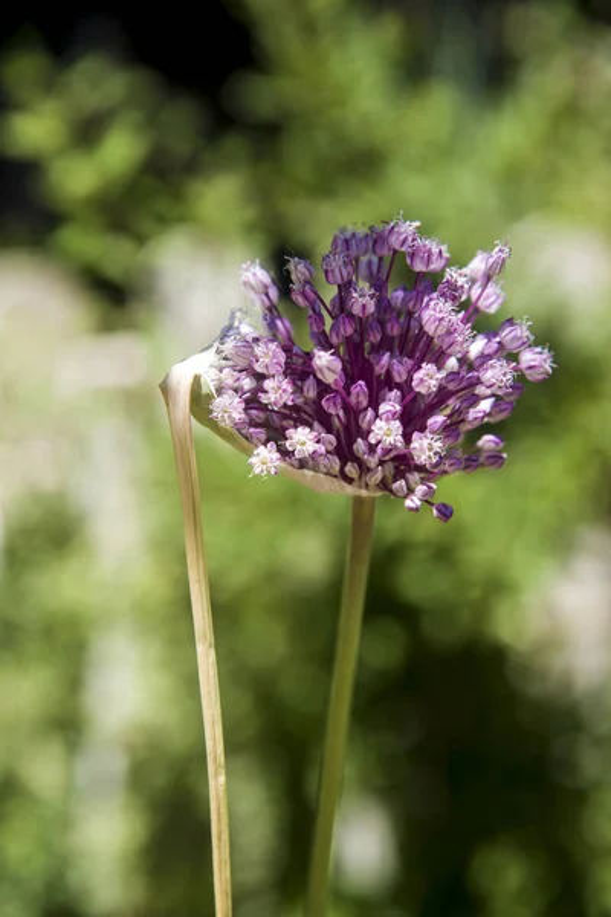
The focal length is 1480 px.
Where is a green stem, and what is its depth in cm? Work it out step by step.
Pixel: (339, 699)
Edge pixels: (315, 916), (364, 497)
Span in the image = sqrt((364 - 315)**2 + (916 - 497)**2) = 422 px
Actual span ~ 7.4 cm
Distance from the camera = focal length * actual span / span in the image = 1480 * 7.4 / 422 = 26.0 cm
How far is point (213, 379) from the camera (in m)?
0.25
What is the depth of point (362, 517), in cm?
25.5
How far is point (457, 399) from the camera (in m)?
0.26
